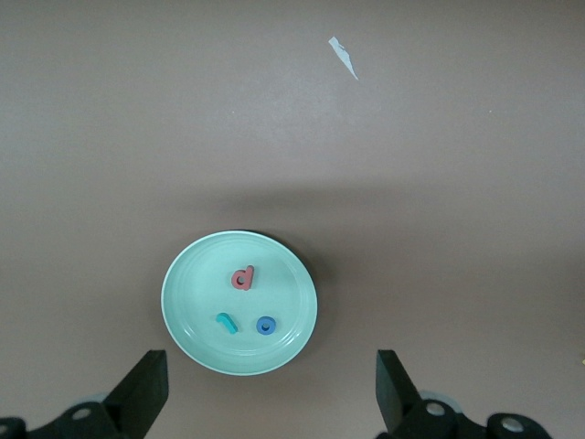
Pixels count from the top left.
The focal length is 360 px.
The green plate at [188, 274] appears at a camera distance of 46.1 centimetres.
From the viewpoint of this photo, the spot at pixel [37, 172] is 44.7 centimetres away.
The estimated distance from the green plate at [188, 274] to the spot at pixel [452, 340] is 36.5 centimetres.
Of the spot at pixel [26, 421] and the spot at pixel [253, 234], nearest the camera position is the spot at pixel [253, 234].
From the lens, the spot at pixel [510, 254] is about 45.0 centimetres away.
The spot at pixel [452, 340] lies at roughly 47.8 centimetres from the camera.
